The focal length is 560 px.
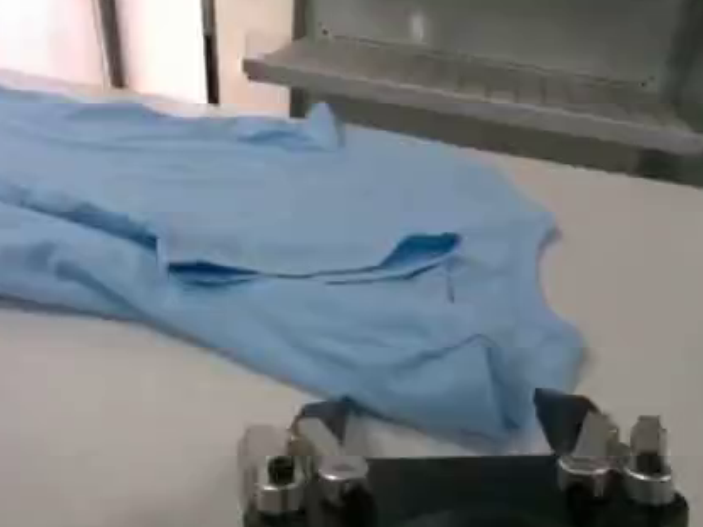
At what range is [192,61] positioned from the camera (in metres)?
1.840

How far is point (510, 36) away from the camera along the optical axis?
1.325 metres

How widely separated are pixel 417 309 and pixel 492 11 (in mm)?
1223

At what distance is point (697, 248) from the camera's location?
1.308ft

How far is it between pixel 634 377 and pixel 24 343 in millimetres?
283

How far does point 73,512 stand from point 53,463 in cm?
2.5

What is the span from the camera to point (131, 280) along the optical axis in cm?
31.0

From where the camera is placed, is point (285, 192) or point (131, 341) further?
point (285, 192)

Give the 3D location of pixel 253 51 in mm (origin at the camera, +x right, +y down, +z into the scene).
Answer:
(-194, -429, 1201)

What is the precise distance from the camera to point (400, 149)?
1.779ft

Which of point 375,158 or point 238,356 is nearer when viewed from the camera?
point 238,356

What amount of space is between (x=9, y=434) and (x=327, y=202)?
253mm

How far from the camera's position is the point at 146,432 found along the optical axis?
22.2 cm

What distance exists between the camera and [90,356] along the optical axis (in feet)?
0.852

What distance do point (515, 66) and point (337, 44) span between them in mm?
432

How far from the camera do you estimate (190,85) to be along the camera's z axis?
6.146ft

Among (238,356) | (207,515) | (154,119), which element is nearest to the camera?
(207,515)

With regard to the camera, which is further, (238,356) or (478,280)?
(478,280)

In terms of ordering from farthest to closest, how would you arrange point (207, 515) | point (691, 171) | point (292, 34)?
point (292, 34) → point (691, 171) → point (207, 515)

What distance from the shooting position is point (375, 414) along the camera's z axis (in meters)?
0.236

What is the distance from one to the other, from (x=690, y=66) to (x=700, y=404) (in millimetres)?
1270

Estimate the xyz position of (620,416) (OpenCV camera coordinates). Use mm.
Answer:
(121, 69, 236)

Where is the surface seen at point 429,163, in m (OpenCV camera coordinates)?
(0.072, -0.091, 0.514)
